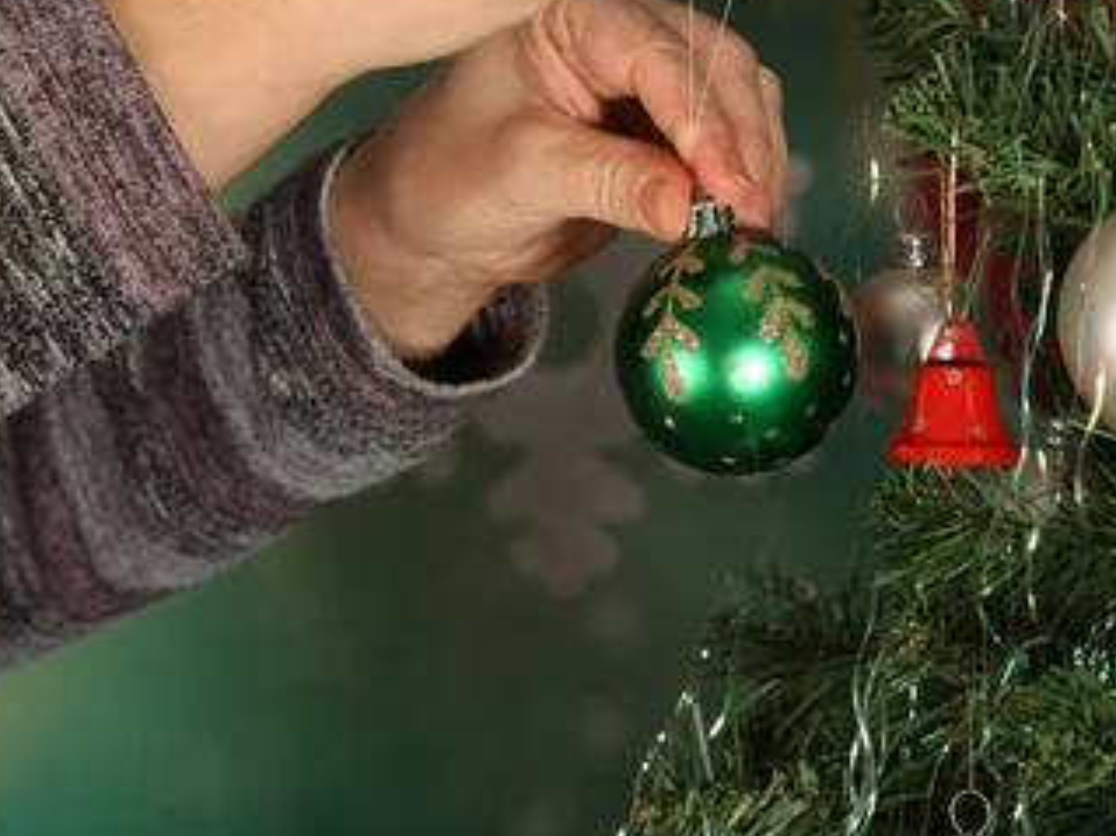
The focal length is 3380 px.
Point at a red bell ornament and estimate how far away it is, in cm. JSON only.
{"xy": [953, 407], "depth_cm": 75.3}
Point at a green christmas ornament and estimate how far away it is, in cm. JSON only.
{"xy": [736, 348], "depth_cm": 77.5}
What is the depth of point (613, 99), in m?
0.891
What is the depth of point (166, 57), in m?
0.762
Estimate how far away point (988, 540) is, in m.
0.726
